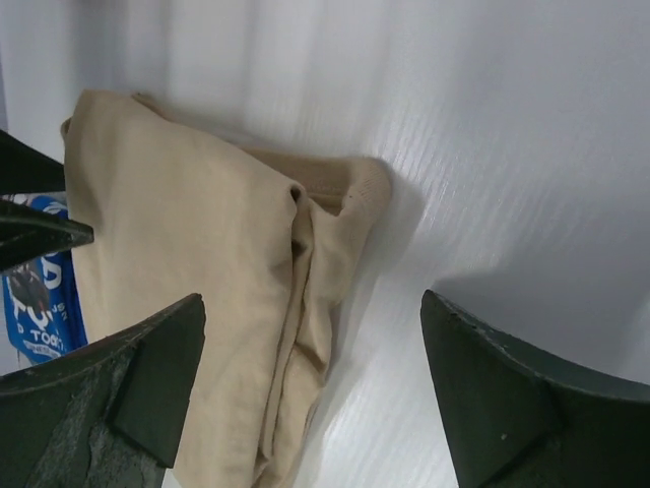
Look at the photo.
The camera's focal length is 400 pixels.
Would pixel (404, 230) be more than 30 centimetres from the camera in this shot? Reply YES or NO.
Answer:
NO
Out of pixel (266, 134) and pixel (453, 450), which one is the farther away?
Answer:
Pixel (266, 134)
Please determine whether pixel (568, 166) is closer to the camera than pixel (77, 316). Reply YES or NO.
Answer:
YES
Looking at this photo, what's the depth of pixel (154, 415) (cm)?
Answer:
Roughly 10.0 centimetres
